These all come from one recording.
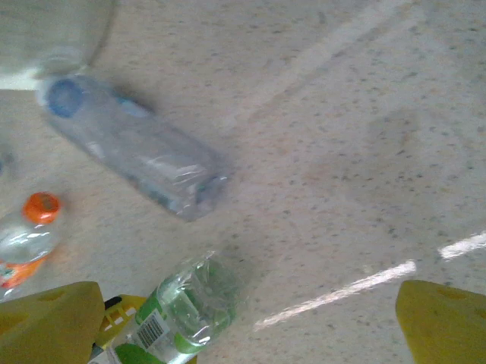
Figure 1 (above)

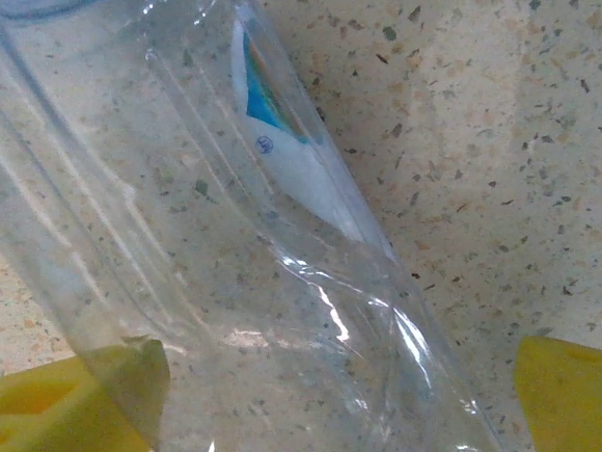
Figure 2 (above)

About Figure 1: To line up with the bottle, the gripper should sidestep left.
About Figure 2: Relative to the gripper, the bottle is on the left.
